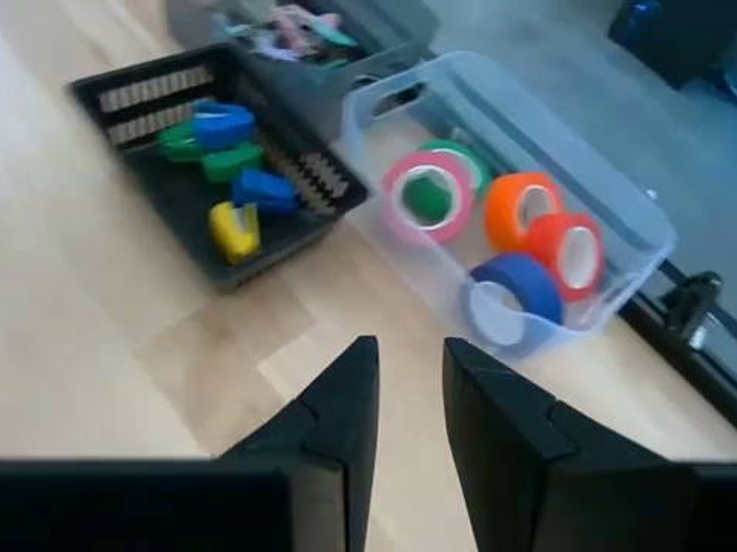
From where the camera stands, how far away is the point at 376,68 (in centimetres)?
33.1

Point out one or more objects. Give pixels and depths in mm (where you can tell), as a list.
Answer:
- black bin (131,94): 309 mm
- clear tub (601,169)
- gray bin (393,23): 398 mm

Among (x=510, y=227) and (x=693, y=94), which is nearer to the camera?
(x=510, y=227)

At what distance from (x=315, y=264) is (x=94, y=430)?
15.7cm

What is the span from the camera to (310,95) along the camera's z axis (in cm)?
32.8

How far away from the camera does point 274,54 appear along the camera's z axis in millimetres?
366

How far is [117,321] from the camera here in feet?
0.917

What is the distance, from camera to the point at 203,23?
1.206 ft

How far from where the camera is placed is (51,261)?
287mm

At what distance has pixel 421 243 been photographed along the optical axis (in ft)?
0.996

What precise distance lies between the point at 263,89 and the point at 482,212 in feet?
0.579

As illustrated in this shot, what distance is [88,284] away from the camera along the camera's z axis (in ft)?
0.937

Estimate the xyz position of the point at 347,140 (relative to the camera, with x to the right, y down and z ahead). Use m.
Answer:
(-0.013, -0.084, 0.309)

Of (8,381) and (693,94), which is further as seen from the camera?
(693,94)

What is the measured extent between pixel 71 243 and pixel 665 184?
85.72 inches

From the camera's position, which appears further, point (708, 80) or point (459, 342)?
point (708, 80)

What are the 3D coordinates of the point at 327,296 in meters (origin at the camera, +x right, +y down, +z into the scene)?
(-0.026, 0.013, 0.323)

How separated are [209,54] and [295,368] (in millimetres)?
217
